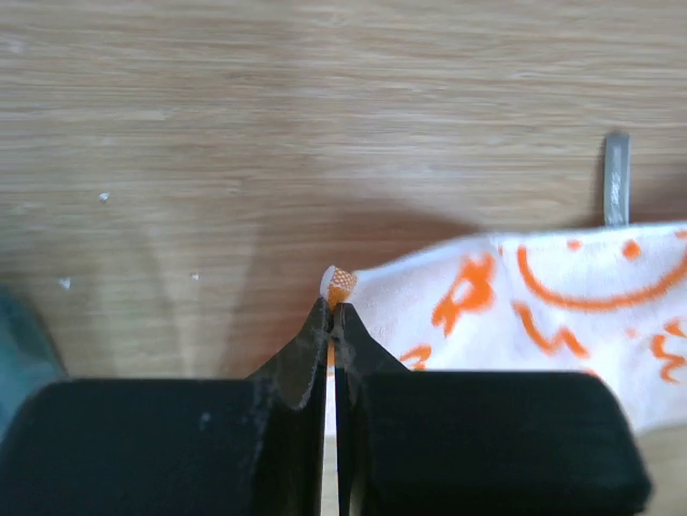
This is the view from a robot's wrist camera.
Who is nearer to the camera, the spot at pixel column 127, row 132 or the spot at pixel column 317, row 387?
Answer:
spot at pixel column 317, row 387
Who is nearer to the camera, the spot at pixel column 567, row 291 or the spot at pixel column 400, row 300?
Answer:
spot at pixel column 400, row 300
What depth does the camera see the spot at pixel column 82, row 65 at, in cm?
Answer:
19.1
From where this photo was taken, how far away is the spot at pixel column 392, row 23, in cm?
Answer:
21.0
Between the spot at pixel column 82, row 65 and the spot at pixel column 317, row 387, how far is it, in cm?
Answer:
19.7
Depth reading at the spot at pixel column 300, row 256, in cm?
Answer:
23.9
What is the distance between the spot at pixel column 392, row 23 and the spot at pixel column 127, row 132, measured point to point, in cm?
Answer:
14.2
